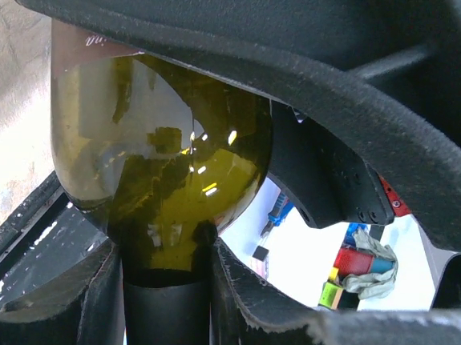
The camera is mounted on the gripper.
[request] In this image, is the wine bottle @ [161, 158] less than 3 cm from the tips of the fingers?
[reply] No.
